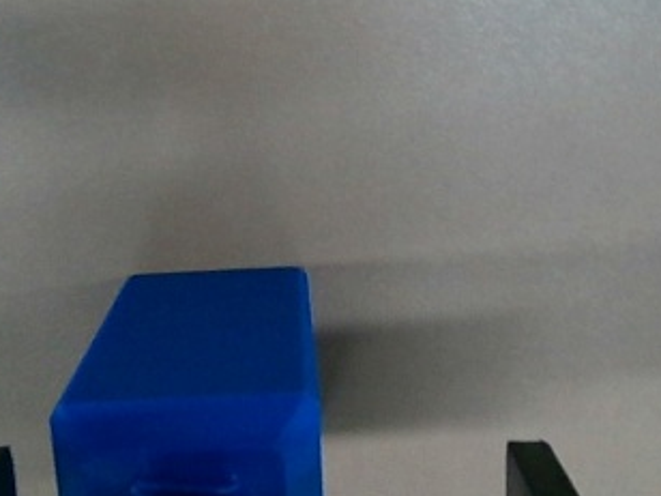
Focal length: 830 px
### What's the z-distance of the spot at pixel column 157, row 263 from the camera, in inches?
about 8.1 inches

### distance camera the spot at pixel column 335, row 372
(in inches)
about 8.5 inches

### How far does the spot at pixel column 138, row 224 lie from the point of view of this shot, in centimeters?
about 20.3 centimeters

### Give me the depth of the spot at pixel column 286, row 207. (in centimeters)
about 20.2 centimeters

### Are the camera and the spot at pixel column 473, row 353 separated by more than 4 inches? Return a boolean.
true

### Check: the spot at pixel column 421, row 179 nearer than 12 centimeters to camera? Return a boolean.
false

